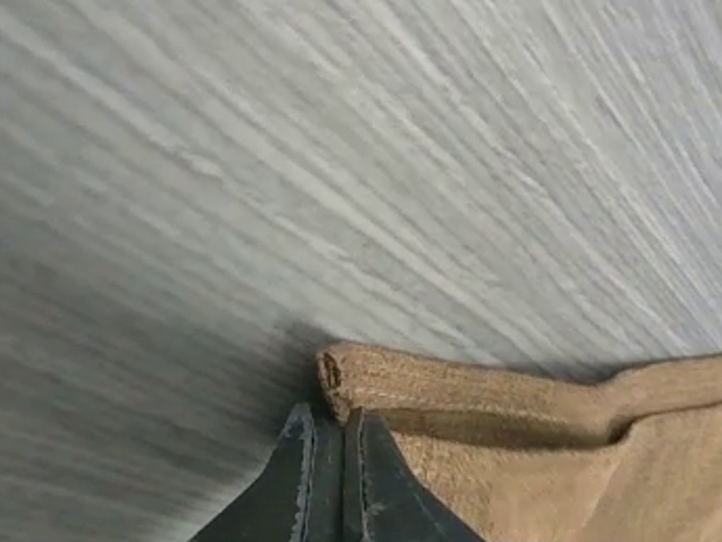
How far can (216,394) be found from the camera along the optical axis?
0.446 feet

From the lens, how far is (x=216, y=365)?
0.135 meters

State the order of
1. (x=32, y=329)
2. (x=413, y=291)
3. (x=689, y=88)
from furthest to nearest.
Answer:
1. (x=689, y=88)
2. (x=413, y=291)
3. (x=32, y=329)

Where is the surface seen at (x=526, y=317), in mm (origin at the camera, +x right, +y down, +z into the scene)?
(38, 11, 190)

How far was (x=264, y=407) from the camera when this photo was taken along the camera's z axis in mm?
144

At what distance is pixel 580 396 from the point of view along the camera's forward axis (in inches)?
8.26

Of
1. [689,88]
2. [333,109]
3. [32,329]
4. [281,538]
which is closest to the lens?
[281,538]

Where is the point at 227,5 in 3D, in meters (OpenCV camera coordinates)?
(-0.020, -0.039, 0.123)

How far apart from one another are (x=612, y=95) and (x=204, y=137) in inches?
4.27

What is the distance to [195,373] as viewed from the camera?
132 millimetres

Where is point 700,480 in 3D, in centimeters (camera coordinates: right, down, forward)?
(11.5, 7.1, 27.5)

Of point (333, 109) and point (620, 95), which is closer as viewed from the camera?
point (333, 109)

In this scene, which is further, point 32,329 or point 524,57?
point 524,57

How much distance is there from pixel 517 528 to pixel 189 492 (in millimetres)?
101

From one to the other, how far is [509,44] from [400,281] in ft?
0.169

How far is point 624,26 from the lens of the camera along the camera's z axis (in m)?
0.190

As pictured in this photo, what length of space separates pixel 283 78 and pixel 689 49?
0.126 meters

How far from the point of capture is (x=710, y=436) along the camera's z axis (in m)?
0.272

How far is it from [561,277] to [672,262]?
0.053 metres

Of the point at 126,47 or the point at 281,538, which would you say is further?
the point at 126,47

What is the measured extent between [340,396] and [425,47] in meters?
0.065

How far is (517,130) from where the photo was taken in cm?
17.3

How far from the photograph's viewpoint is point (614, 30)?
18.8 cm
